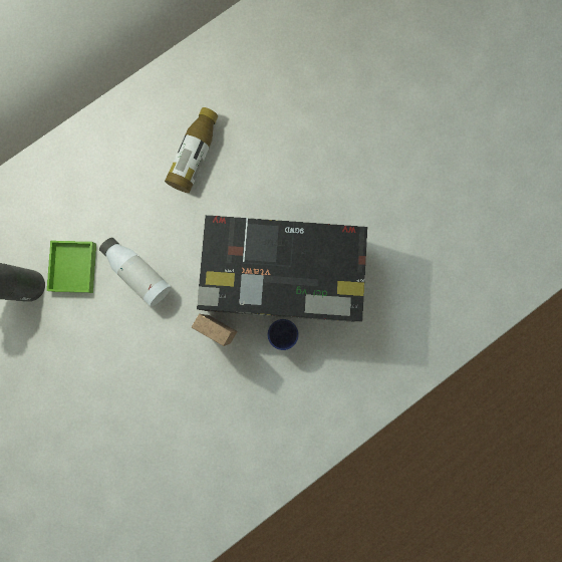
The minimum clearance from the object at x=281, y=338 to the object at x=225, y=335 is 5.1cm.
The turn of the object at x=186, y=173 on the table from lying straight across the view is 68°.
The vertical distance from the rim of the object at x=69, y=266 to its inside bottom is 1.4cm.
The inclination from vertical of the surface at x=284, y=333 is 90°.
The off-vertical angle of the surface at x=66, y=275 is 90°.
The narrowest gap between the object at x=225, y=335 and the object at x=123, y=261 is 7.5cm.
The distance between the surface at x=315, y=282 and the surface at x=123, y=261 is 30.2cm.
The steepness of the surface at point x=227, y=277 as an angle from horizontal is 0°.
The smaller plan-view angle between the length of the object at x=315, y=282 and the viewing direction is 88°.
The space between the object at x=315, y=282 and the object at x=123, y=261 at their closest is 5.8cm.
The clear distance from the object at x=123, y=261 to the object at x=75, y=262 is 1.6cm.
